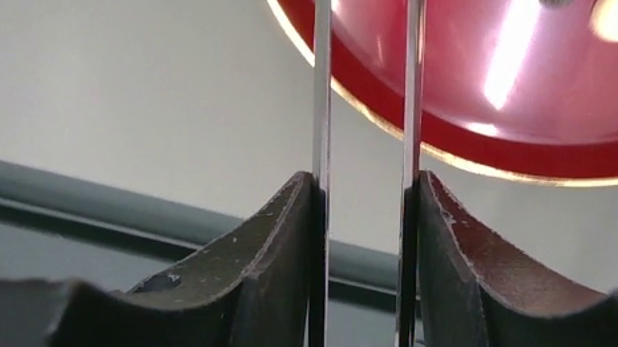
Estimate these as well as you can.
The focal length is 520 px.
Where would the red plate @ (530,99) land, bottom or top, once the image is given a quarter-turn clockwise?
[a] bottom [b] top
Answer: a
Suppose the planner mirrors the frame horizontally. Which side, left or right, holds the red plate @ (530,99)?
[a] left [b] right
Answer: a
